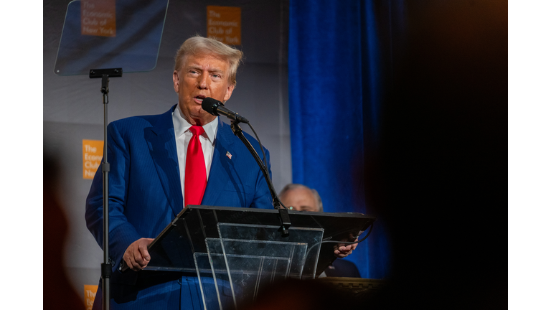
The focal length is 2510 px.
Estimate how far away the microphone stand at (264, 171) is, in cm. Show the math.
Edge pixels: (235, 120), (289, 234)
Physical span parallel to the image plane ≈ 33.1 cm
Apparent span = √((289 - 235)² + (234 - 120)²) = 126 px
Distance from the camera = focal length × physical span / apparent span = 2510 × 33.1 / 126 = 659.4 cm
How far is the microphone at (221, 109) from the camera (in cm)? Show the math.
Edge pixels: (203, 99), (247, 123)
Physical span parallel to the image plane ≈ 13.3 cm
Apparent span = √((247 - 203)² + (123 - 99)²) = 50 px
Distance from the camera = focal length × physical span / apparent span = 2510 × 13.3 / 50 = 667.7 cm
